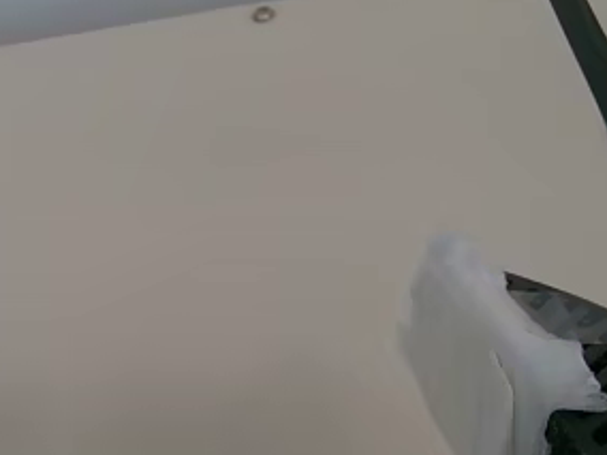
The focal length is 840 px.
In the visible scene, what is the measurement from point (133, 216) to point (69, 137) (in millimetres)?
85

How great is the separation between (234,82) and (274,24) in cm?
6.1

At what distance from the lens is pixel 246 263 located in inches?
14.17

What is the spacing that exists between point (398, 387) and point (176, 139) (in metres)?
0.19

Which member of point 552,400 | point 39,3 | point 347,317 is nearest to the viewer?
point 552,400

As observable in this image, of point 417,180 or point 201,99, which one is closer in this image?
point 417,180

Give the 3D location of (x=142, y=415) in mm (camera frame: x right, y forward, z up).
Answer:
(-61, 309, -71)

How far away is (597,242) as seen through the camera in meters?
0.34

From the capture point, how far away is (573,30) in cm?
45.4

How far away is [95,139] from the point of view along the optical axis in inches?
17.51

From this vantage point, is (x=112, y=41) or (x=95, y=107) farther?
(x=112, y=41)

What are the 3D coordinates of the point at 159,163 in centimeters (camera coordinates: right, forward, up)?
(-7.3, 42.3, 3.2)

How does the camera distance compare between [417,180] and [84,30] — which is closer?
[417,180]

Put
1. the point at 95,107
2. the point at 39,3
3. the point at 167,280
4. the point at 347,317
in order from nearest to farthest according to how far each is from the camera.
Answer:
1. the point at 347,317
2. the point at 167,280
3. the point at 95,107
4. the point at 39,3

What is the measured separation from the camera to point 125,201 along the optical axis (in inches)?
15.87

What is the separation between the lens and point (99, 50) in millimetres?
520

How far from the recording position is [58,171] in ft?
1.41

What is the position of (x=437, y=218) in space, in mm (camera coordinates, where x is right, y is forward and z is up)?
(55, 364, 3)

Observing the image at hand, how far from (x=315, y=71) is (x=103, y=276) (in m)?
0.17

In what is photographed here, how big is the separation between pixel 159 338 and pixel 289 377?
0.06 metres

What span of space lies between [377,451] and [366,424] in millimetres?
12

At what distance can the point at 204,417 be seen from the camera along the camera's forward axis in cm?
30.4

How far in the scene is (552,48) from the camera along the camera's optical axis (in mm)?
445
